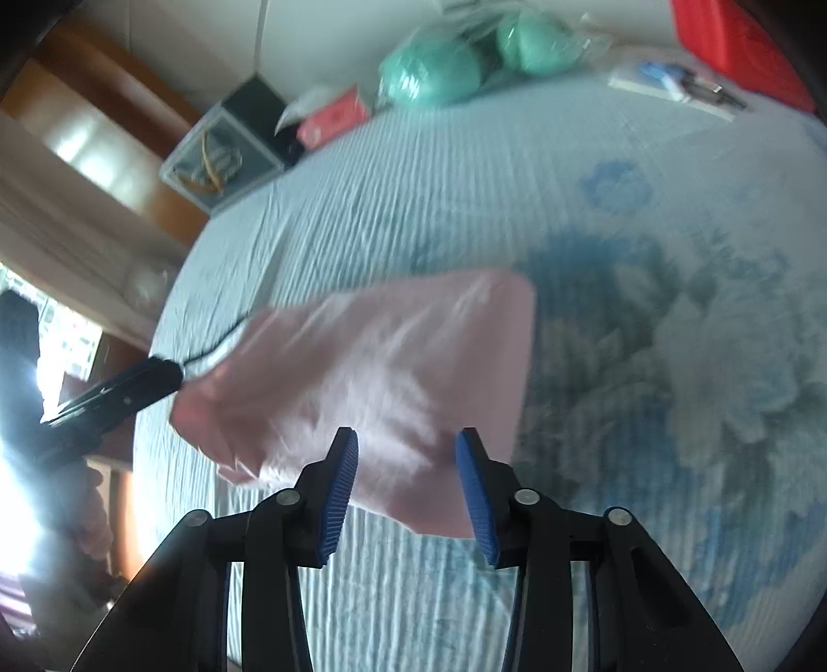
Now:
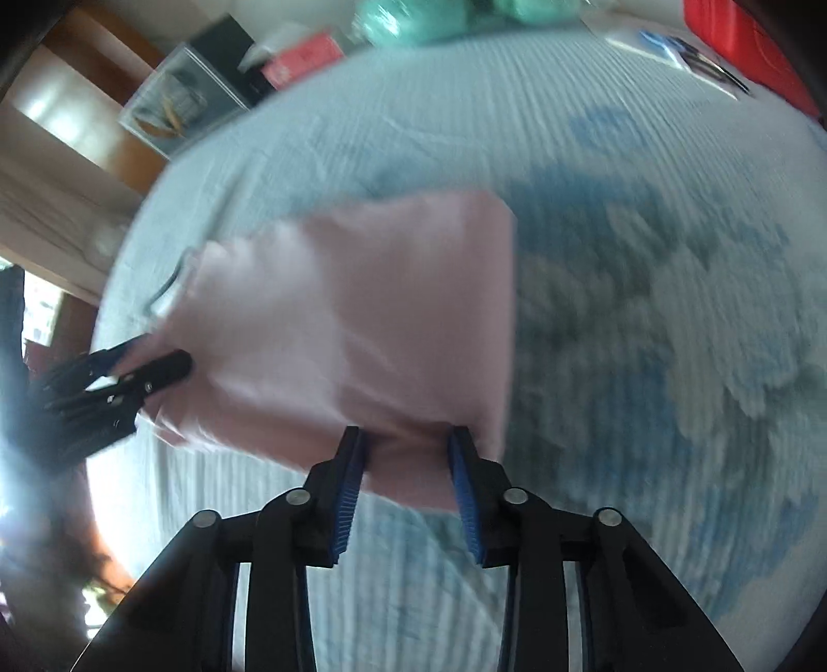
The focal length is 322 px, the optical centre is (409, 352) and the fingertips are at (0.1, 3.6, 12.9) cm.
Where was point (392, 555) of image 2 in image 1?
[435, 576]
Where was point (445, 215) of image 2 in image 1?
[476, 291]
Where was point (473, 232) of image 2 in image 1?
[498, 305]
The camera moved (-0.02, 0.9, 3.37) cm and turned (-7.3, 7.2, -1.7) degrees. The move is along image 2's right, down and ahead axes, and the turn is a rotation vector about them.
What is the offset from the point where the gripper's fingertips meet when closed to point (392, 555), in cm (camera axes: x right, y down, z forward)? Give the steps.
In image 1: (435, 576)
Lens distortion: too large to triangulate
Depth by eye ≈ 13.7 cm
Right of the camera ≈ -0.9 cm
Down from the camera ≈ 10.1 cm
From the fingertips = (right, down, depth) - fingertips = (-0.9, 10.1, 13.7) - (0.1, 3.6, 12.9) = (-1.0, 6.5, 0.8) cm
If I closed now, would that point be between the fingertips? no
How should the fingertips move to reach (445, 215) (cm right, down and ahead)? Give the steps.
In image 1: (476, 291)
Lens distortion: too large to triangulate
Depth by eye ≈ 13.4 cm
Right of the camera ≈ 1.6 cm
Down from the camera ≈ -6.1 cm
From the fingertips = (right, down, depth) - fingertips = (1.6, -6.1, 13.4) - (0.1, 3.6, 12.9) = (1.5, -9.7, 0.5) cm
If I closed now, would that point be between the fingertips? no
